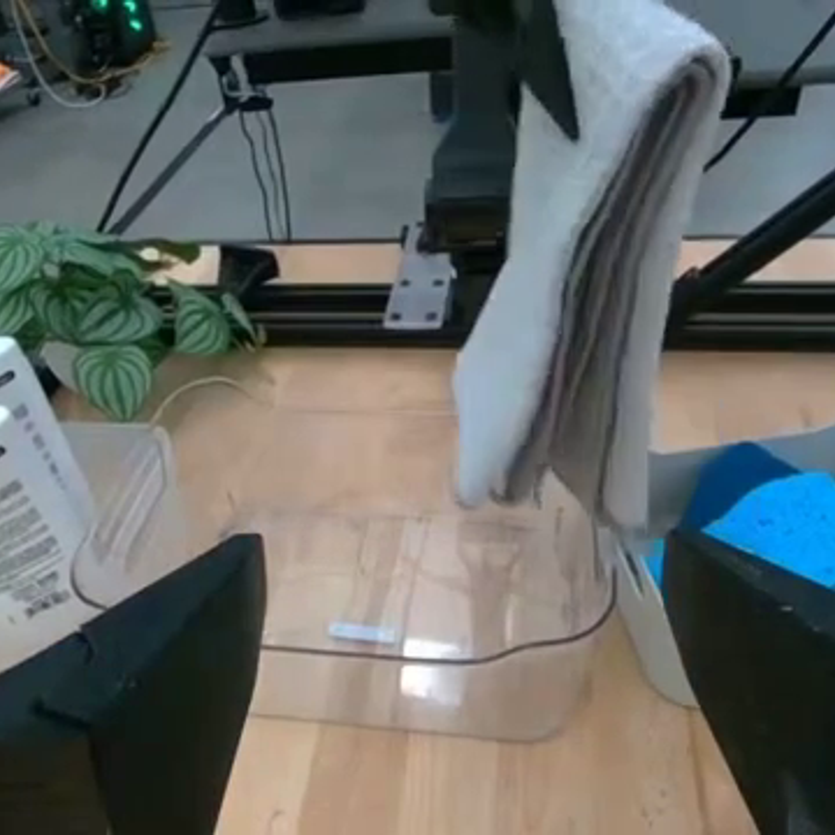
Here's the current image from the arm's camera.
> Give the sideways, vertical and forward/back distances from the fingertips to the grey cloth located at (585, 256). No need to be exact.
right by 2in; up by 1in; forward by 6in
